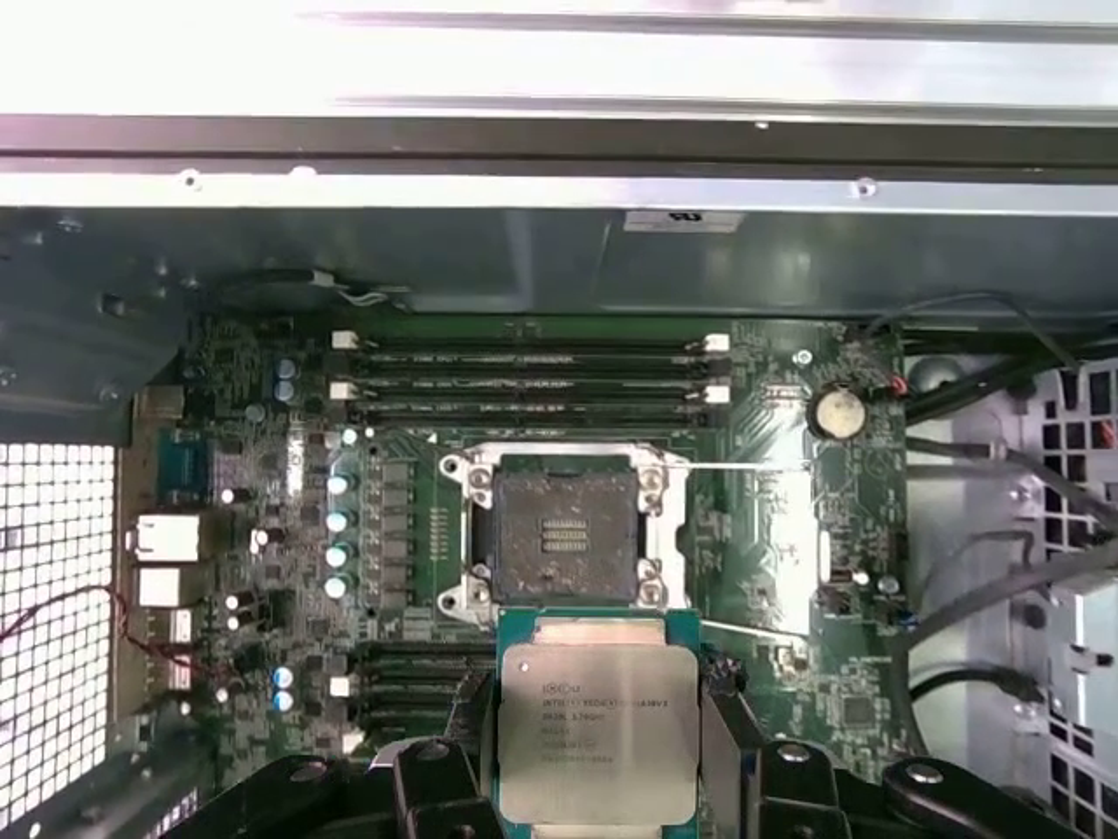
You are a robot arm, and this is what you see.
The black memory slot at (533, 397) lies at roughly 29 cm from the camera.
